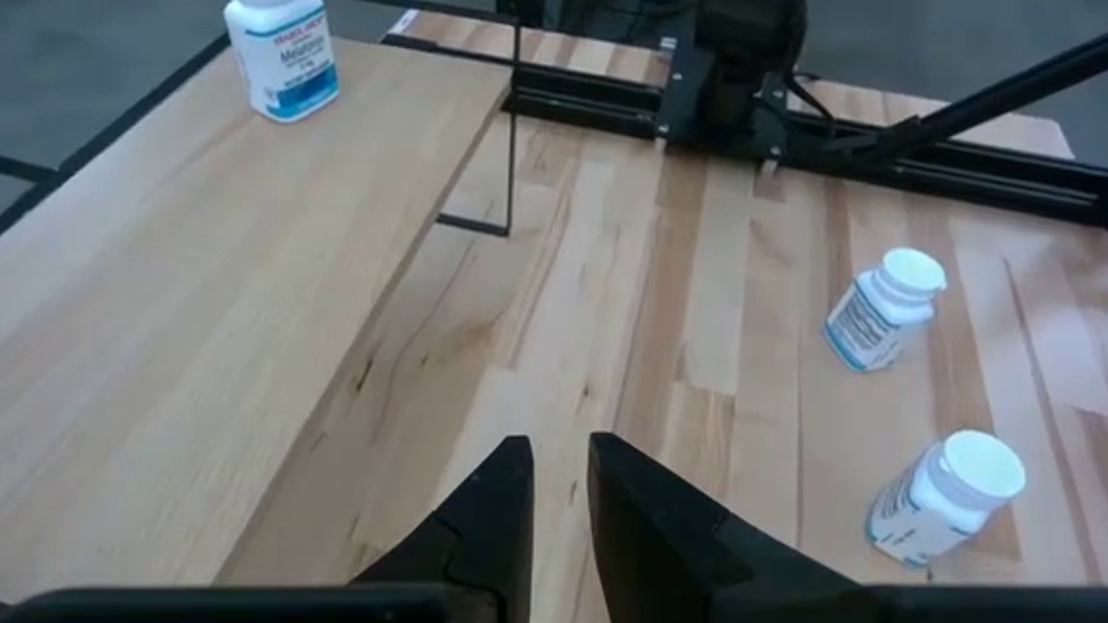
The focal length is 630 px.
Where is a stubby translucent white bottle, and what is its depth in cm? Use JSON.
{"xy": [932, 509], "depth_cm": 33.3}
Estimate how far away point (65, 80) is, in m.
2.398
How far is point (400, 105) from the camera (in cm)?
39.6
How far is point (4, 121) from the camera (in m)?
2.218
